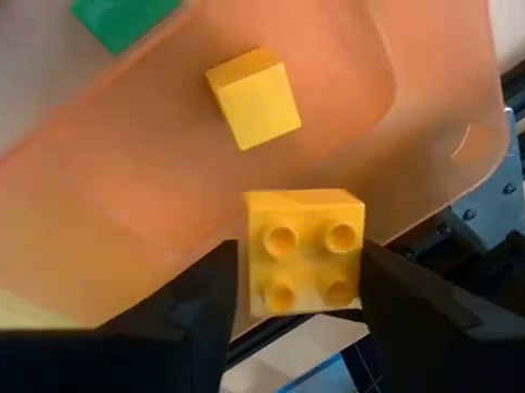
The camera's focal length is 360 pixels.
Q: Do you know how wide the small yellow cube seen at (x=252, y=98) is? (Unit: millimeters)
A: 30 mm.
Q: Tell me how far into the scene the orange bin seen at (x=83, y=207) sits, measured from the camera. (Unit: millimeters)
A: 189 mm.
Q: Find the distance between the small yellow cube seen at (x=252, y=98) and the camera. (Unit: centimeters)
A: 14.3 cm.
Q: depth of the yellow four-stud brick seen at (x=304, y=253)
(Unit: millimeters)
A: 94 mm.
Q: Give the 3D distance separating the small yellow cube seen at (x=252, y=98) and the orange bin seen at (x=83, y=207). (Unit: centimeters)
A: 11.3 cm.
